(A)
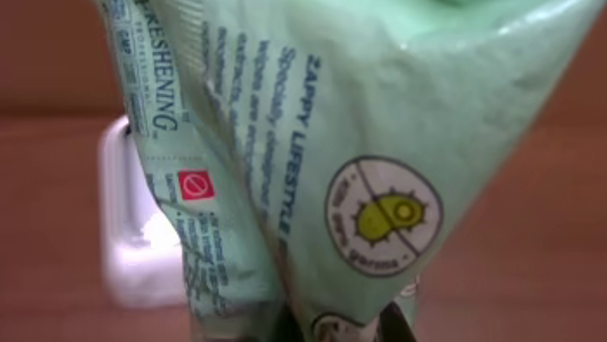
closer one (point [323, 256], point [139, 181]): Point [323, 256].
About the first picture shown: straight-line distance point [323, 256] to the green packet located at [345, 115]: 18 mm.
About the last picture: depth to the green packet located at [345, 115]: 66 mm.
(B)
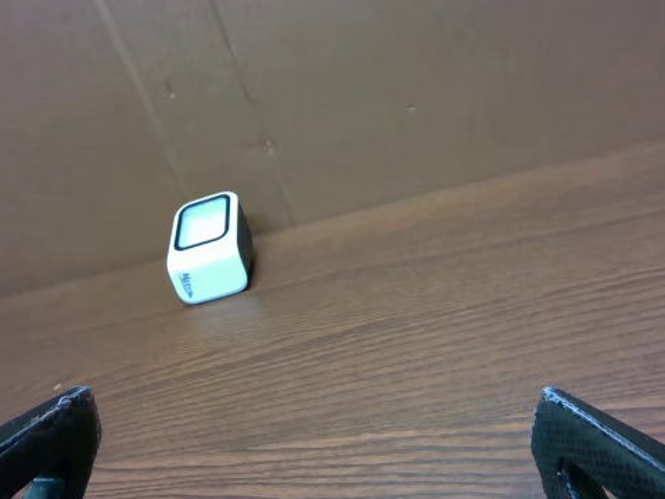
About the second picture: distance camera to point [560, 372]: 304 mm.
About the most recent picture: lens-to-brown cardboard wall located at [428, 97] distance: 558 mm.
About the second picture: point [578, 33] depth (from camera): 511 mm.
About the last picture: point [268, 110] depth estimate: 585 mm.
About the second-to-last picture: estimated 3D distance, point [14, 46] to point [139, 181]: 153 mm.
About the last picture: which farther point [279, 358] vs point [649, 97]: Point [649, 97].
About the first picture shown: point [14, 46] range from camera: 432 mm.
